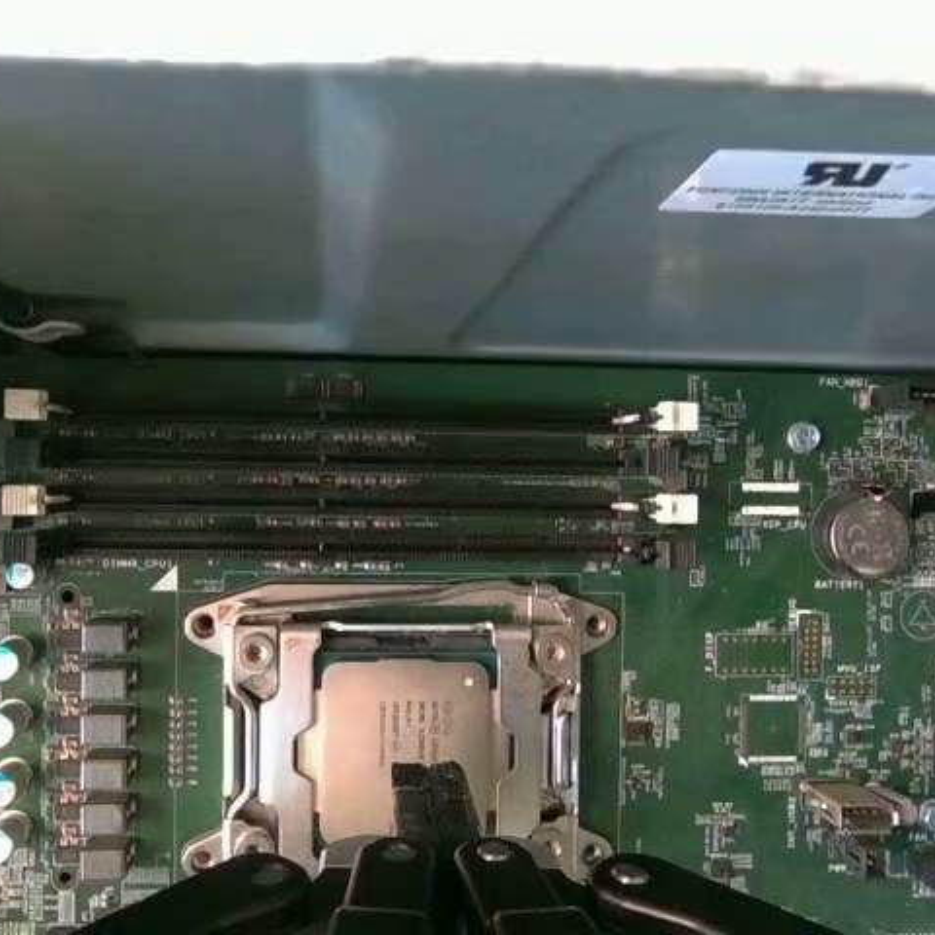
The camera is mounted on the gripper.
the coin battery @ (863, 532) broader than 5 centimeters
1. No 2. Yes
1
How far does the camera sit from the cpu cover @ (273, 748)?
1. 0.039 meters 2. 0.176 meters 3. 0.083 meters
2
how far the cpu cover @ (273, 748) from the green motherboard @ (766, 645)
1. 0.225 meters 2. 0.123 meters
2
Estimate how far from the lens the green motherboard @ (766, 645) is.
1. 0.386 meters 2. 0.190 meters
2
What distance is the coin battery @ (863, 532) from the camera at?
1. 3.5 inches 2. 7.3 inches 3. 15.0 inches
2
